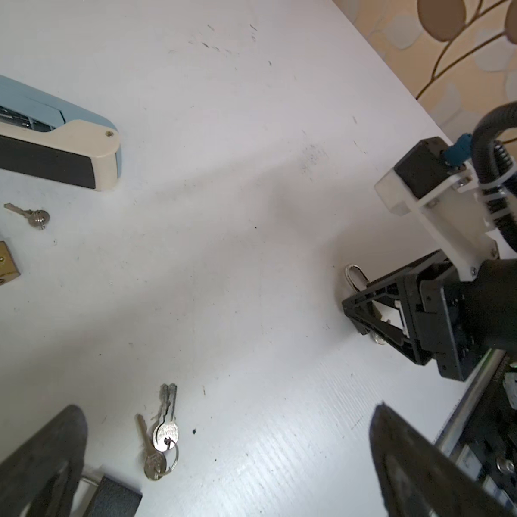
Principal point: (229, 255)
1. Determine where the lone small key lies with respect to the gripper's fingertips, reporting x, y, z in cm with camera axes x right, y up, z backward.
[-16.0, 8.4, -13.7]
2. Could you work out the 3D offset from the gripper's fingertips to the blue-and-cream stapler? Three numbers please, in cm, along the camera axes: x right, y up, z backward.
[-16.4, 13.9, -11.6]
